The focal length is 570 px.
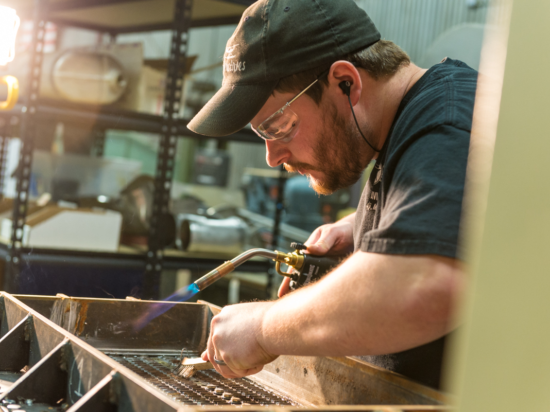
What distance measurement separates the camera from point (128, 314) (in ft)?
4.23

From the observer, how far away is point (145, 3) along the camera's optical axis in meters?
2.69

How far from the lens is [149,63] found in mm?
2615

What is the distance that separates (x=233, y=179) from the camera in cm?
738

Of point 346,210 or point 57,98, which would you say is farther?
point 346,210

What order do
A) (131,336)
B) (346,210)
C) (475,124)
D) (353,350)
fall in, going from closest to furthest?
(475,124) < (353,350) < (131,336) < (346,210)

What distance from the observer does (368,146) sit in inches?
44.6

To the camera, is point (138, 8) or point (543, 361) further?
point (138, 8)

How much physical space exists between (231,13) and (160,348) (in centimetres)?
180

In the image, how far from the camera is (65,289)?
7.39 feet

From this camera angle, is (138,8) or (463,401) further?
(138,8)

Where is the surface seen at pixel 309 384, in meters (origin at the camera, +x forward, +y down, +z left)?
(1.05, 0.33, -0.06)

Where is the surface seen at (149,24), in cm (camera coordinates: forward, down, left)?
(309, -98, 68)

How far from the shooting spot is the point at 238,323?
0.91 meters

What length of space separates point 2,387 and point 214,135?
0.61 metres

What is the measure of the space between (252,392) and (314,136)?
505 millimetres

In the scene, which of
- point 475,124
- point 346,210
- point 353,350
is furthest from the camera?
point 346,210

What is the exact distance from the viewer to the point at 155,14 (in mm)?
2853

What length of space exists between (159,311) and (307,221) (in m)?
3.83

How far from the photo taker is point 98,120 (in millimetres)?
2361

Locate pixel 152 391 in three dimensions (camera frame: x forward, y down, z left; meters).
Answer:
(0.65, 0.21, 0.14)

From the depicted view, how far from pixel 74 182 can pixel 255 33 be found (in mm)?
2058

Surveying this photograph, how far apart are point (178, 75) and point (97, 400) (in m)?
1.77
